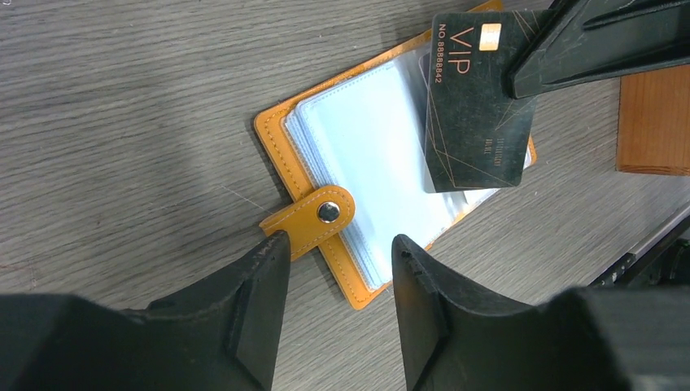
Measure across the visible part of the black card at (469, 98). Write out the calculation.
Physical size ~ 5.2 cm
Opposite edges: (428, 95), (535, 104)
Size in the image = sqrt((535 - 428)**2 + (104 - 95)**2) = 107 px
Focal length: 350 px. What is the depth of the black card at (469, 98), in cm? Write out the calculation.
Depth = focal length * physical size / size in the image = 350 * 5.2 / 107 = 17.0 cm
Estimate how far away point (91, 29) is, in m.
0.115
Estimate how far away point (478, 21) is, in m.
0.152
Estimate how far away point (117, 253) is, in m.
0.127
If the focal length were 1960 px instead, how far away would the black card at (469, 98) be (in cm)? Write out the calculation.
Depth = focal length * physical size / size in the image = 1960 * 5.2 / 107 = 95.3 cm
